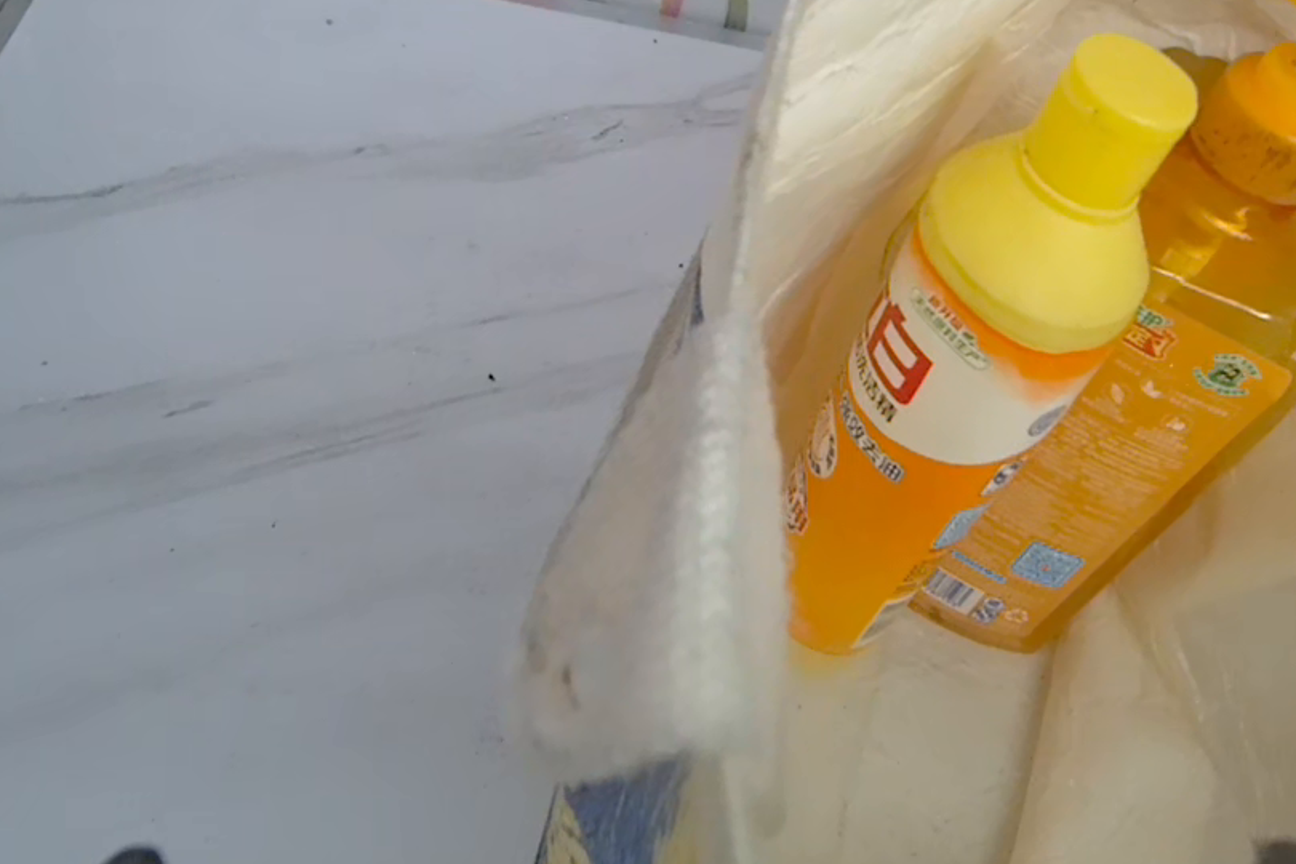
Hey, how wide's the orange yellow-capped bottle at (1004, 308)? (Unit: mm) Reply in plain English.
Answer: Maybe 50 mm.
